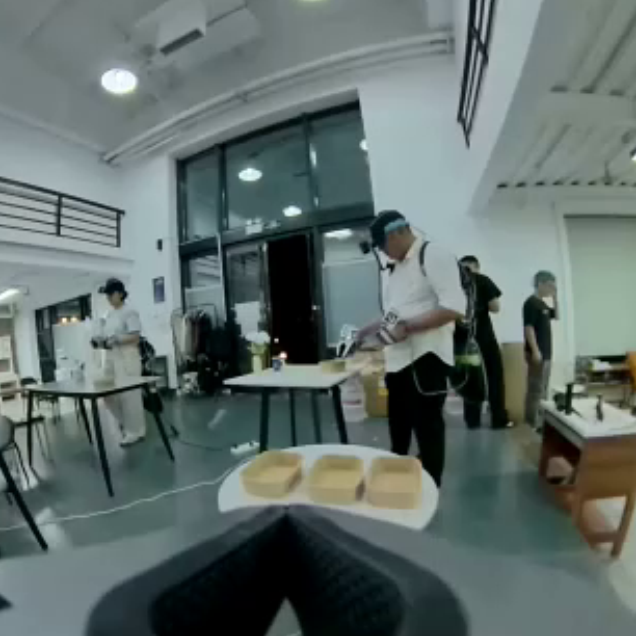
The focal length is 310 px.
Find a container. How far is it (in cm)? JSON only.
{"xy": [337, 474], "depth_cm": 73.2}
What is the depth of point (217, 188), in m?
5.052
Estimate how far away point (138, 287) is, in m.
5.332
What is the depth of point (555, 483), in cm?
164.4
